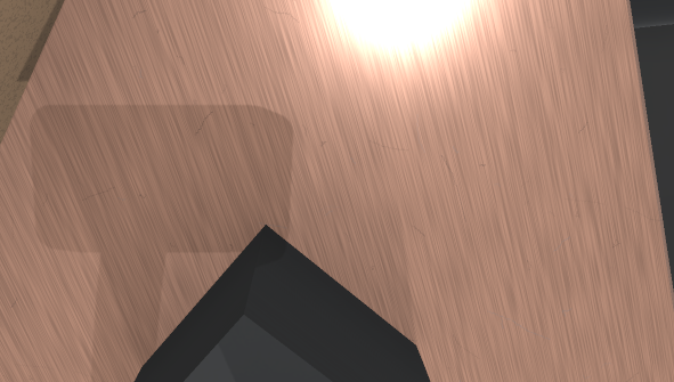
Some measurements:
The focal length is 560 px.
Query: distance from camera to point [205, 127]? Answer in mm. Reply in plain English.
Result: I'd estimate 154 mm.
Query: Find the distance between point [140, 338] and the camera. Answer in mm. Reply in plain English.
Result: Depth: 167 mm.
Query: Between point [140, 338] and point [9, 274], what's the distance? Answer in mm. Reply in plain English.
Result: Just about 42 mm.
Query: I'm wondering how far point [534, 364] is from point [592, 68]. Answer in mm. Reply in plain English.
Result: That's roughly 90 mm.
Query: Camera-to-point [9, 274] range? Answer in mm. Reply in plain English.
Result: Close to 160 mm.
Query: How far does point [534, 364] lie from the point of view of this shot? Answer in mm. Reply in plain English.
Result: Estimated at 176 mm.
